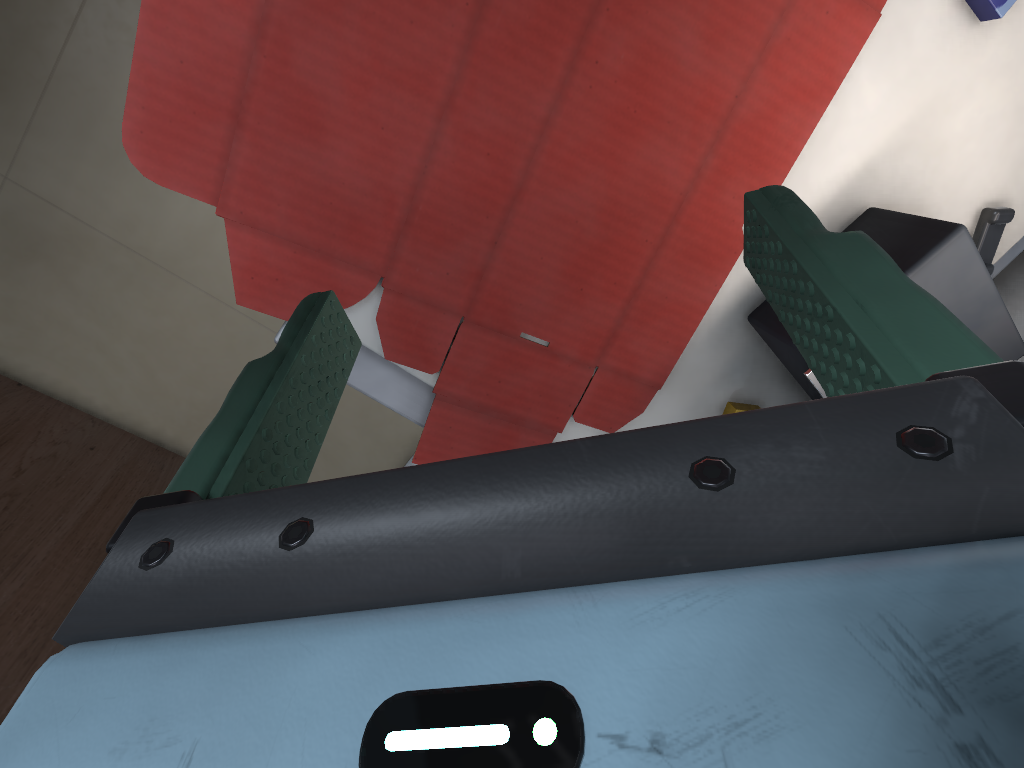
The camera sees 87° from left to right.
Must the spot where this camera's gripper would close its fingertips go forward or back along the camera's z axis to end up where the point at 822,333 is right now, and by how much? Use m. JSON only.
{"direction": "back", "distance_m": 0.051}

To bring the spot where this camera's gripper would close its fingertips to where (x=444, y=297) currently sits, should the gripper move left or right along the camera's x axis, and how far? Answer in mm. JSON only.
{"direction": "left", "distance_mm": 50}

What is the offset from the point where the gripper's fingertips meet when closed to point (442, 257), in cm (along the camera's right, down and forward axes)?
(-4.9, -5.0, 19.2)

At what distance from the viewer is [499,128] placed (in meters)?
0.31

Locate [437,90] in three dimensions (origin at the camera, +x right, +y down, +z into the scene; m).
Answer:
(-0.041, -0.163, 0.301)

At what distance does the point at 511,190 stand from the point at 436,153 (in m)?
0.05

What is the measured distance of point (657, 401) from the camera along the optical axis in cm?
41.6

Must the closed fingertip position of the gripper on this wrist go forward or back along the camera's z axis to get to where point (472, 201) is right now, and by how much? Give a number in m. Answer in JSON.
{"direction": "forward", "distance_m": 0.180}

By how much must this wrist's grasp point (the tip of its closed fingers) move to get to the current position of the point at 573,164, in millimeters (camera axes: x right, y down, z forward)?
(32, -104, 180)

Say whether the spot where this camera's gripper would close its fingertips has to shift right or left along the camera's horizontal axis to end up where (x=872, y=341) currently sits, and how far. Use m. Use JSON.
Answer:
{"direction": "right", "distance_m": 0.051}

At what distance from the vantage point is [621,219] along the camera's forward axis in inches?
13.73

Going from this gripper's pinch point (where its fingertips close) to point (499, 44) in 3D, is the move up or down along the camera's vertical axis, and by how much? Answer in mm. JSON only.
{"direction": "up", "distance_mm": 156}

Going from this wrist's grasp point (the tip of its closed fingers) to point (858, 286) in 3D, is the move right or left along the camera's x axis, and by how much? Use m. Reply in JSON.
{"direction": "right", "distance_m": 0.055}

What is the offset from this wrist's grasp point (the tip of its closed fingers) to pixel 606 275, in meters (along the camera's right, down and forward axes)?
(0.058, -0.043, 0.214)

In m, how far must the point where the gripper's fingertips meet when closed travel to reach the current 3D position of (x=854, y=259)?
0.08

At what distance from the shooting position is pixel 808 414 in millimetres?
61

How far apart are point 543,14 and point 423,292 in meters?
0.17

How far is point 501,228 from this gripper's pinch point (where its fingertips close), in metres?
0.20

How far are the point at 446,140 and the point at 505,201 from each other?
48mm

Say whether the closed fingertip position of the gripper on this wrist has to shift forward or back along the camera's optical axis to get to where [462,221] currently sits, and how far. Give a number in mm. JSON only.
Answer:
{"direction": "forward", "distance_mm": 184}
